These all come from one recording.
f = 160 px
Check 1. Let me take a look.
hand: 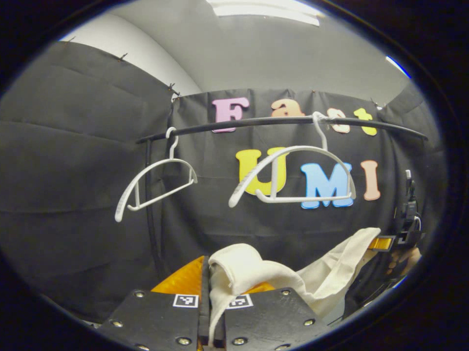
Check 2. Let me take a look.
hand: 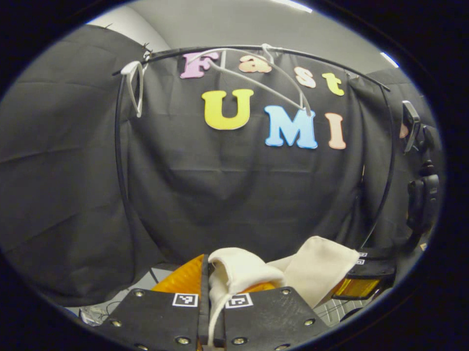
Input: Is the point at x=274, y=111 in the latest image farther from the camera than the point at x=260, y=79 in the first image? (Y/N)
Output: N
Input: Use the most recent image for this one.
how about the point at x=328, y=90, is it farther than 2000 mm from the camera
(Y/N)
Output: N
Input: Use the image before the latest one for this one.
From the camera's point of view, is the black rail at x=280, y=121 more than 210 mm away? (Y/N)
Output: Y
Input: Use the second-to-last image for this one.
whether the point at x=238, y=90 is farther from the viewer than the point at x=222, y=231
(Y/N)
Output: Y
